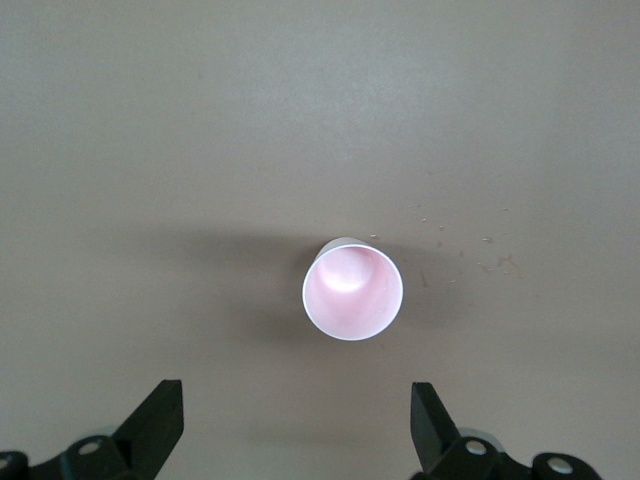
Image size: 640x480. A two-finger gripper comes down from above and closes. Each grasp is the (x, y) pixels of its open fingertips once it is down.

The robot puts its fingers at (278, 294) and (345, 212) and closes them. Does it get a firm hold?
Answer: No

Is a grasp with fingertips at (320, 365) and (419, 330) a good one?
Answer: No

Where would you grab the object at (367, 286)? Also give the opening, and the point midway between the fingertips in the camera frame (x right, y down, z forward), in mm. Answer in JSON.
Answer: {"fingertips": [[298, 301], [403, 269]], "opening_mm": 90, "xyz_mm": [22, 34, 317]}

